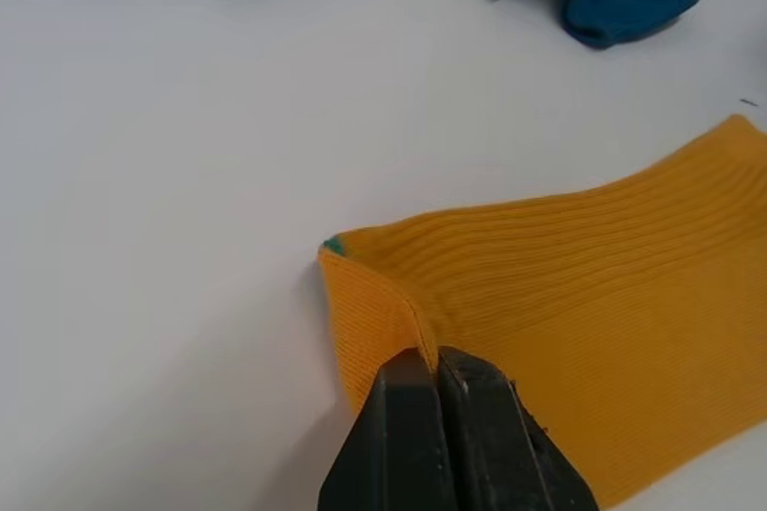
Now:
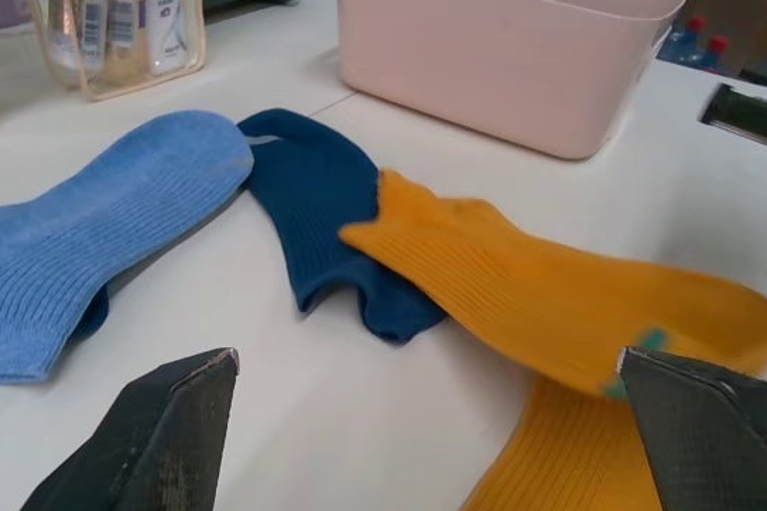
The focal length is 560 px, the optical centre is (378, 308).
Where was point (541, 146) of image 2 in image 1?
out of view
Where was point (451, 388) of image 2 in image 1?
[645, 97]
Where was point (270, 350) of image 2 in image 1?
[454, 18]
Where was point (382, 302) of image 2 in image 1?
[577, 0]
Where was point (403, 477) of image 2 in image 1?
[597, 155]
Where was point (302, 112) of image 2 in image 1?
out of view
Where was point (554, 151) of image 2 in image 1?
out of view
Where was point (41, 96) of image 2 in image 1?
out of view
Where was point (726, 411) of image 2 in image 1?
on the gripper
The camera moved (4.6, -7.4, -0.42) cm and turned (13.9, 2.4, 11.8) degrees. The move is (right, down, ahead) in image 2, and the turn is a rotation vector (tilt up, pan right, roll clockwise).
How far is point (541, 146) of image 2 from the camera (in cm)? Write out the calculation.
In image 1: out of view, so can't triangulate
Estimated depth ~ 39.1 cm
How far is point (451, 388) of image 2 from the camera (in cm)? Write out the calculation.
In image 1: (645, 97)
Lens distortion: small
With the camera's turn undone = (645, 97) rotated by (-13.9, -2.4, -11.8) degrees = (569, 200)
Disparity in y = 200 - 388 = -188 px
Pixels from centre = 200 - 308 = -108 px
Depth = (focal length * move down - pixels from centre * move ahead) / disparity = (560 * (-7.4) - (-108) * (-0.42)) / (-188) = (-4144 - 45.36) / (-188) = -4189.36 / (-188) = 22.3 cm
